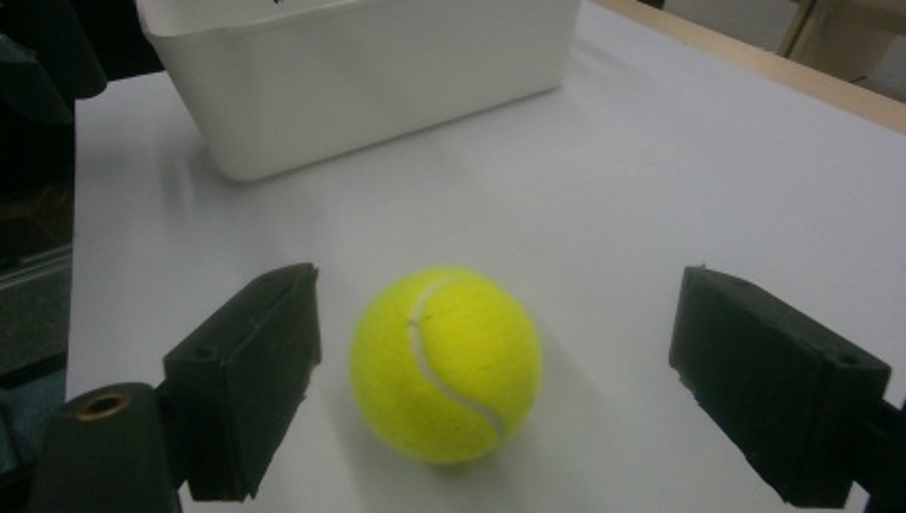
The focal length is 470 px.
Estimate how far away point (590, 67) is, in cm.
39.7
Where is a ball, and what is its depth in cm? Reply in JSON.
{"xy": [447, 364], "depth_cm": 13.2}
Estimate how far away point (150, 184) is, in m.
0.298
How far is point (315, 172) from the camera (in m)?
0.301
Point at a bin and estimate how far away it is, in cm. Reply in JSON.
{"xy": [353, 88], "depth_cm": 27.9}
